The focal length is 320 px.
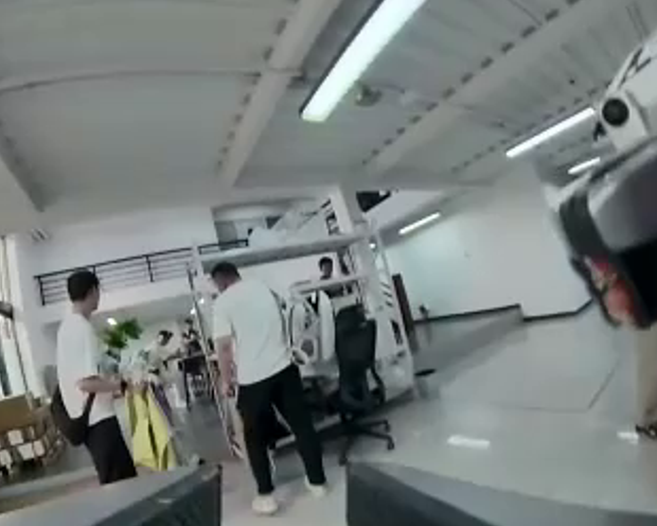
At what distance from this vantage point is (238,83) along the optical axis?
7.284 feet

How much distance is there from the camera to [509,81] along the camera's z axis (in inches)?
121.34

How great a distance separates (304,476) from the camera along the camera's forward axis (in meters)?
2.084

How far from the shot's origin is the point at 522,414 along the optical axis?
2.243m

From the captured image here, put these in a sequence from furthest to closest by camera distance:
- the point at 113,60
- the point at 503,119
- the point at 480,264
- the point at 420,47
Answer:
the point at 480,264, the point at 503,119, the point at 420,47, the point at 113,60

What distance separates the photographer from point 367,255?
3.963 m

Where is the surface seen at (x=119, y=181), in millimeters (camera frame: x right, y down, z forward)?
(-2064, -895, 2806)

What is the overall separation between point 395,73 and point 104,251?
5.293 m

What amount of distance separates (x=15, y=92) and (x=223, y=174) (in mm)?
2129

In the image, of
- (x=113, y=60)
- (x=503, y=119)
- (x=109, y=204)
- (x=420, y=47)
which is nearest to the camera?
(x=113, y=60)

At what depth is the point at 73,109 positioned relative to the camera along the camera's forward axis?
5.627 ft

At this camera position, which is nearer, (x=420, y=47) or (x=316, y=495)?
(x=316, y=495)

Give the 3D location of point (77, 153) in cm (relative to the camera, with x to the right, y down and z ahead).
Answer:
(-202.6, -99.2, 214.1)

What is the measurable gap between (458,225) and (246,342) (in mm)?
5364

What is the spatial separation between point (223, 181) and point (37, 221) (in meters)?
1.964

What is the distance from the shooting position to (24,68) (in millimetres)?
1237

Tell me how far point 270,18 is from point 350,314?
2.097 metres

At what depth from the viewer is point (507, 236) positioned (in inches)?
223.21

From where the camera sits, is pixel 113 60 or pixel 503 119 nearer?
pixel 113 60

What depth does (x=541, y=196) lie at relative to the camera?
5.216 meters

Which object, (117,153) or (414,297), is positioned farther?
(414,297)

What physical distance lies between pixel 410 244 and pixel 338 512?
5539 mm

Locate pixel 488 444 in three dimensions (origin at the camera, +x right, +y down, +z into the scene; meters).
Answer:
(1.173, 1.226, 1.961)
